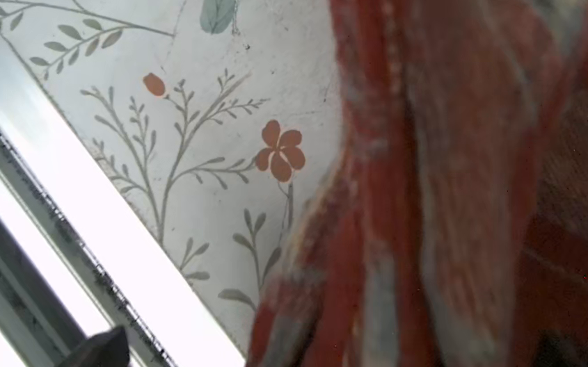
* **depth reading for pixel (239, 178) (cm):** 17
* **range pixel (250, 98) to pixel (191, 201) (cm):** 4
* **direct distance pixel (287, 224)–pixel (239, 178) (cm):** 2
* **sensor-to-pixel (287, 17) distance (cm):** 17
